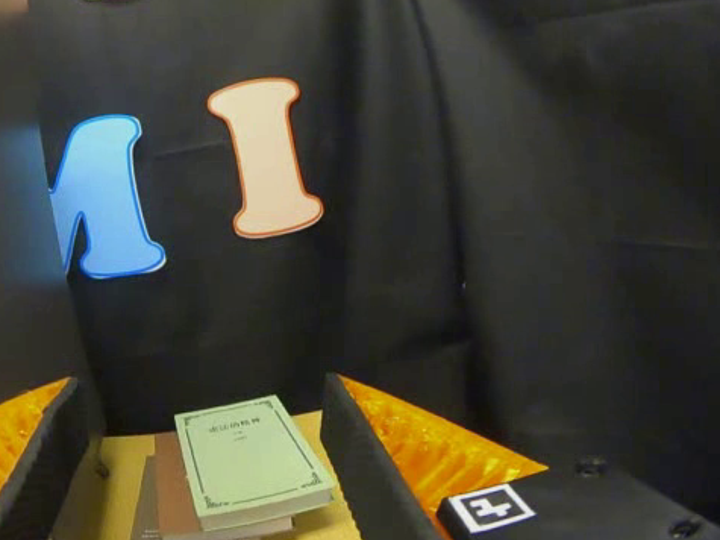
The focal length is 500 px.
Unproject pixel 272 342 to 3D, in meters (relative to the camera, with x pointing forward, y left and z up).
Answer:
(0.902, 0.159, -0.156)

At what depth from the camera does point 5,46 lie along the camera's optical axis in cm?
36.8

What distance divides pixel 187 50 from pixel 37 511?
84.5 centimetres

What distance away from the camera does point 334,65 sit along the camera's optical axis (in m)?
0.826

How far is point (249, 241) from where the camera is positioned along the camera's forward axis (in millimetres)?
841

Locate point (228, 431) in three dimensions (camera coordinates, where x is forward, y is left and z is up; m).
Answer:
(0.659, 0.172, -0.273)

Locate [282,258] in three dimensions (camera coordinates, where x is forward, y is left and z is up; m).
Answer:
(0.871, 0.139, 0.023)

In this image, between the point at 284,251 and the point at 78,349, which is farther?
the point at 284,251

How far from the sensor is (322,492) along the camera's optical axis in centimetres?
53.9

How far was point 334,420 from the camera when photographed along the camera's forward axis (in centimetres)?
15.1

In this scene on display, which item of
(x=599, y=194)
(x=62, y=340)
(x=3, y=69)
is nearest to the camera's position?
(x=3, y=69)

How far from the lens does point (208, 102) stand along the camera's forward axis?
2.496 feet

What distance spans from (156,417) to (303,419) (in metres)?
0.280

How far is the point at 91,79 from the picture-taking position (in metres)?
0.667

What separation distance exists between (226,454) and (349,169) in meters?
0.586

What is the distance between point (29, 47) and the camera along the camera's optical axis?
18.01 inches

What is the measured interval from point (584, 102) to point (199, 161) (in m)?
0.629

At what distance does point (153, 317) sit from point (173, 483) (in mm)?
350

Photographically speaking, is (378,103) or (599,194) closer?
(599,194)

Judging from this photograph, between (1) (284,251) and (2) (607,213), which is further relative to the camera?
(1) (284,251)

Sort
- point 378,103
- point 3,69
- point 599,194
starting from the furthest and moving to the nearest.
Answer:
1. point 378,103
2. point 599,194
3. point 3,69

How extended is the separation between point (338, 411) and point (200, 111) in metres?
0.757

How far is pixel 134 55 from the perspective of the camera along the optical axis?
690 mm
